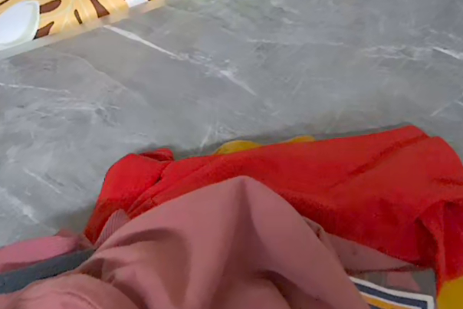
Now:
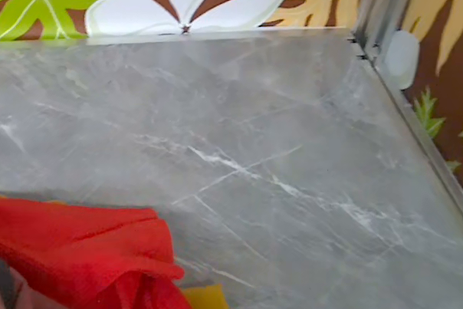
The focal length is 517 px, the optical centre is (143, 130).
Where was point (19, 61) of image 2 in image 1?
[219, 2]
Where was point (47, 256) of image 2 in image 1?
[333, 197]
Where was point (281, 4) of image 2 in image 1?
out of view
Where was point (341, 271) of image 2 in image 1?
out of view
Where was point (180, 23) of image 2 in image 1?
out of view
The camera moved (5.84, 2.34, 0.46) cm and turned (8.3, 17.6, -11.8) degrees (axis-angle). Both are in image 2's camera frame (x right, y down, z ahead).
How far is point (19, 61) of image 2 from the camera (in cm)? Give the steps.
Same point in image 1: (219, 2)
Lens distortion: small, but non-square pixels can throw off triangulation
Depth by eye ~ 54.7 cm
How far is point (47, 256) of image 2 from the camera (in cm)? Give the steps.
Same point in image 1: (333, 197)
Lens distortion: small, but non-square pixels can throw off triangulation
Depth by eye ~ 30.3 cm
